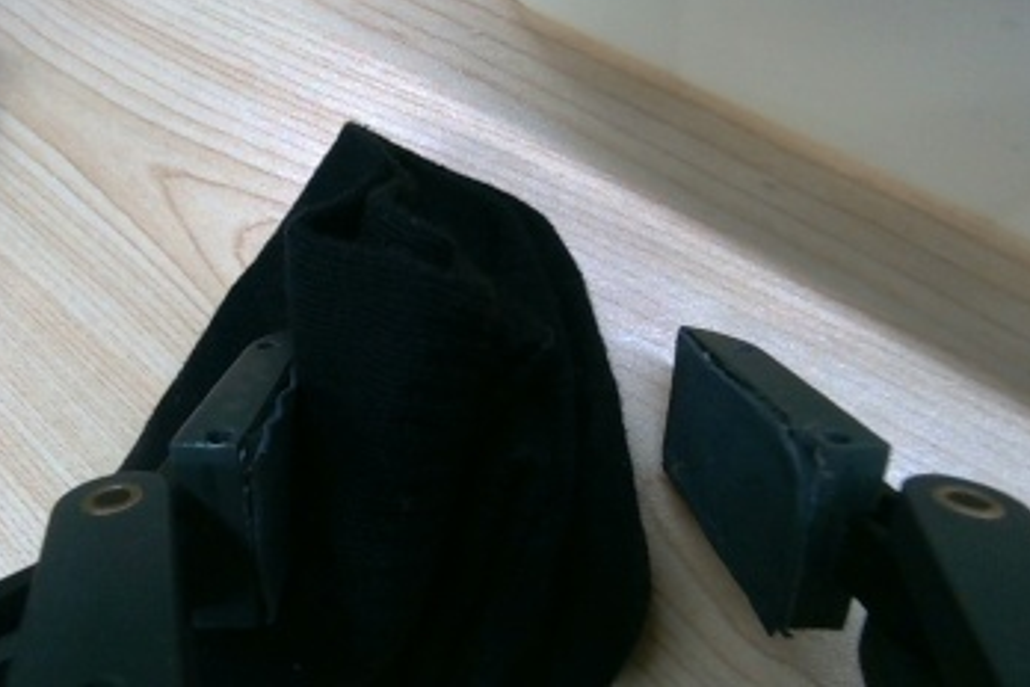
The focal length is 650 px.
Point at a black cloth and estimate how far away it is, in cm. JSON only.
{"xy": [469, 581], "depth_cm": 8.5}
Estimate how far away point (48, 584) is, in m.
0.05
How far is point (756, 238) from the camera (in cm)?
11.6
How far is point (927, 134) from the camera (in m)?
0.09
